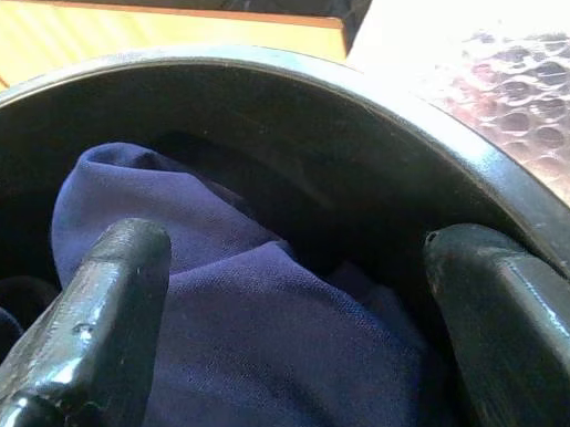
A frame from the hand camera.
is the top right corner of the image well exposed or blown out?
It's partly blown out, with very bright light in that corner.
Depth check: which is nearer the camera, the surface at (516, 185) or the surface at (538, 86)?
The surface at (516, 185).
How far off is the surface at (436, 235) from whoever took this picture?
0.10 m.
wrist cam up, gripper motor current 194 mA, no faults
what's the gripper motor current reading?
The gripper motor current is 194 mA.
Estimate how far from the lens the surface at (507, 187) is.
0.10 m.
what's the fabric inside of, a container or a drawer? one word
Container
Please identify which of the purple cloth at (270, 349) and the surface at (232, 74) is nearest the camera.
The purple cloth at (270, 349).
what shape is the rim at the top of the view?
It's a smooth curved arc, like part of a circle.
